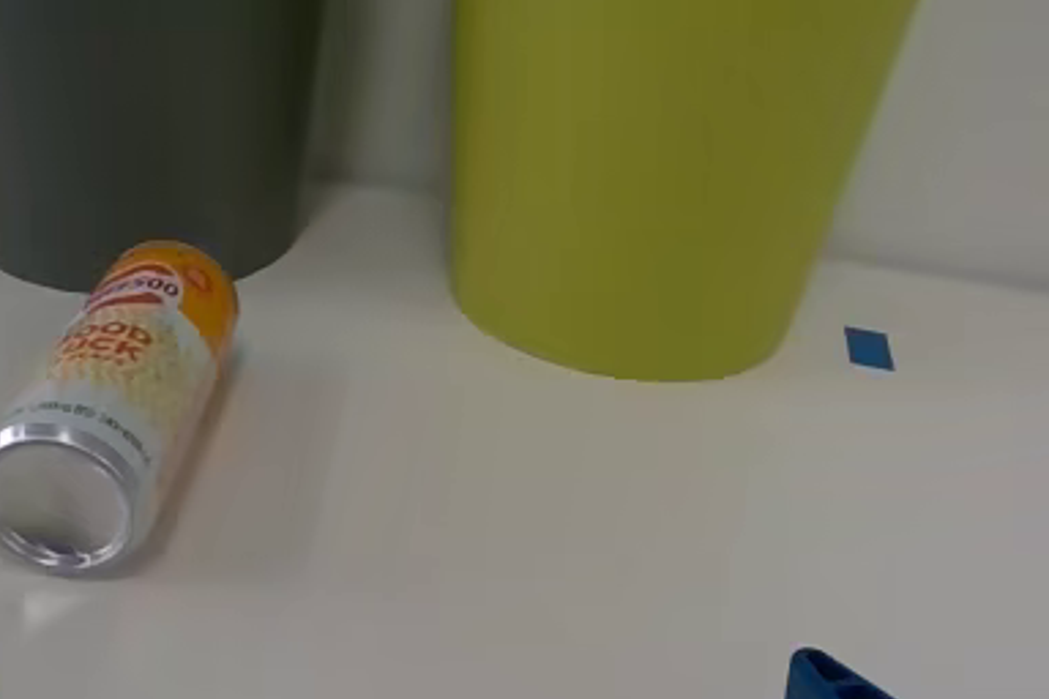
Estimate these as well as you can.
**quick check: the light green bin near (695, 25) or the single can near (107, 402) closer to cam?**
The single can, by the look of it.

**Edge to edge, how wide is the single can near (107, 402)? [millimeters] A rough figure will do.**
I'd estimate 50 millimetres.

